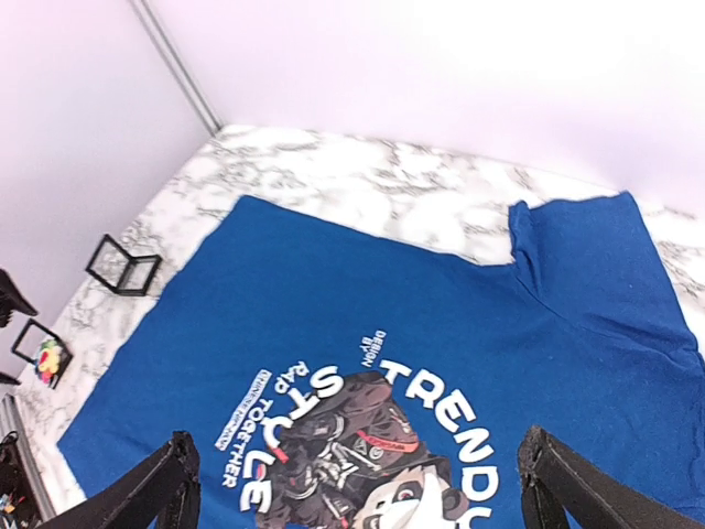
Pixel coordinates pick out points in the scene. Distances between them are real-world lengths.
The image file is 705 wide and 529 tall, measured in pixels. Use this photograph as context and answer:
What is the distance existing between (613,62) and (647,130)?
8.0 cm

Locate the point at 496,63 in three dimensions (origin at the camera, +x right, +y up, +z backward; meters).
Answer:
(0.148, 0.208, -0.335)

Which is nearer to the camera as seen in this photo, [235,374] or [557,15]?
[557,15]

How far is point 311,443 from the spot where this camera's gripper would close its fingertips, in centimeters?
23.5

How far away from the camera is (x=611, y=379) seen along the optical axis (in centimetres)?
24.9

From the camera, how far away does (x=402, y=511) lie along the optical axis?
241mm

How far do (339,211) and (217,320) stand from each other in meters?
0.199

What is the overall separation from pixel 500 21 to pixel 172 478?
40.5 cm

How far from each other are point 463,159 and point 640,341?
0.304 meters

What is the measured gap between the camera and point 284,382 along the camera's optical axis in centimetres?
34.4

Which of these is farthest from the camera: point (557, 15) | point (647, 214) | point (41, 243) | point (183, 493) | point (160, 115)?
point (160, 115)

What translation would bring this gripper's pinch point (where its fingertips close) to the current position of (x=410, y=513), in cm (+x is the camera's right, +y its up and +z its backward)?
(4.1, -13.5, -14.6)

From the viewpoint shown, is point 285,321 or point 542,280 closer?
point 542,280

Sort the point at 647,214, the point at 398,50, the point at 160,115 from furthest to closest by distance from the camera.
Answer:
the point at 160,115
the point at 398,50
the point at 647,214

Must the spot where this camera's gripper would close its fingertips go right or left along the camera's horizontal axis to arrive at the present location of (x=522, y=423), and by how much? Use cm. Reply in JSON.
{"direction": "right", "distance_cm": 13.1}

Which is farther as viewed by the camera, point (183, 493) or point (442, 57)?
point (442, 57)

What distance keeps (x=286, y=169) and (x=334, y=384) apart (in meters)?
0.352

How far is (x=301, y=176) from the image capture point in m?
0.536

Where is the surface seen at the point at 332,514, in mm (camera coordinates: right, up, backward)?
(-18, -201, -256)

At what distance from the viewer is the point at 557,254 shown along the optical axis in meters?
0.327

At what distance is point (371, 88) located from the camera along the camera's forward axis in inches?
18.25

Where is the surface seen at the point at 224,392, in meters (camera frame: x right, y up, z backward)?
(-0.134, -0.133, -0.357)

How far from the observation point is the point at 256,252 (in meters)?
0.461

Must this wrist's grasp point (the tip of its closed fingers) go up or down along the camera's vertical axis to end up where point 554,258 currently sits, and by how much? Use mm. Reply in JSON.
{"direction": "up", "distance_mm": 57}

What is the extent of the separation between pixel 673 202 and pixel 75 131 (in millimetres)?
893

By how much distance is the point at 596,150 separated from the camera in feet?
1.112

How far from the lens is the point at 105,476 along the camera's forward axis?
1.066ft
